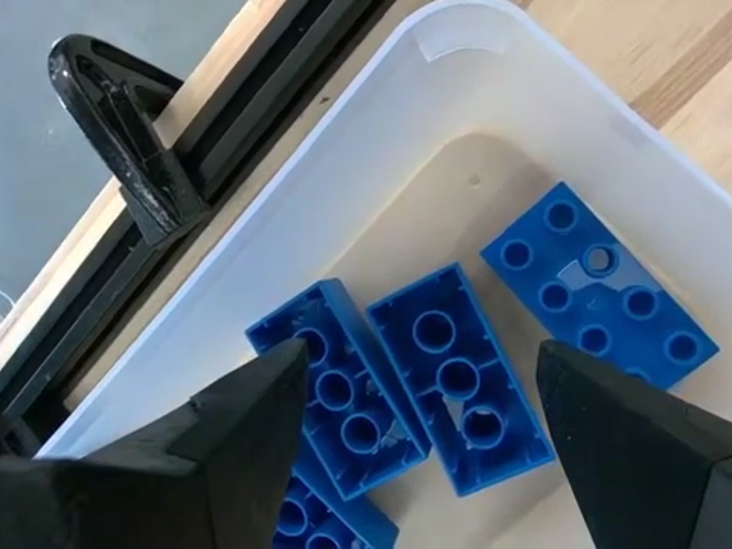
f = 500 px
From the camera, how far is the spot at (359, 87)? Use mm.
Somewhere near 105 millimeters.
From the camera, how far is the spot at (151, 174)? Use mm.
Somewhere near 167 millimeters.
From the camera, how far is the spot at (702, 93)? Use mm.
Somewhere near 147 millimeters.
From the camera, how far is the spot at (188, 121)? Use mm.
Somewhere near 186 millimeters.
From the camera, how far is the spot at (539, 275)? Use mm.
Somewhere near 140 millimeters.
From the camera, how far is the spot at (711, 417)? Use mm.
Somewhere near 69 millimeters.
